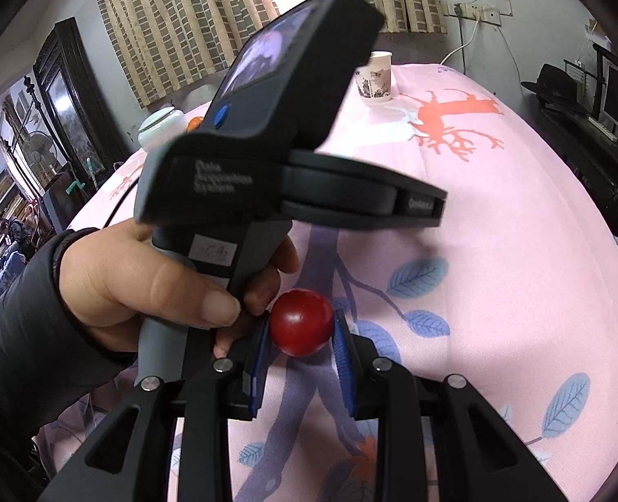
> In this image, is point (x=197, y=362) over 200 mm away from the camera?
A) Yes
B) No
B)
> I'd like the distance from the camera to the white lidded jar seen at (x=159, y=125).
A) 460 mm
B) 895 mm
A)
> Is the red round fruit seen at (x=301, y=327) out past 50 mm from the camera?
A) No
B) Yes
B)
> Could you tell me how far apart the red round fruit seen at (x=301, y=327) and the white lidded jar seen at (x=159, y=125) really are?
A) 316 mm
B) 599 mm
B)
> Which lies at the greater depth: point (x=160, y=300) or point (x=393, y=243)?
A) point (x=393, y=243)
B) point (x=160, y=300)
A)
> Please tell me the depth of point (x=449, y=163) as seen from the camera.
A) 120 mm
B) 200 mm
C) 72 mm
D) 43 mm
B)
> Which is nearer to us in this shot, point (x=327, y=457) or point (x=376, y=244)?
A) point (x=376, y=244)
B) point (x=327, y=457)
B)
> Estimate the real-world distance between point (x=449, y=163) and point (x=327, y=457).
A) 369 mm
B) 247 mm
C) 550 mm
B)
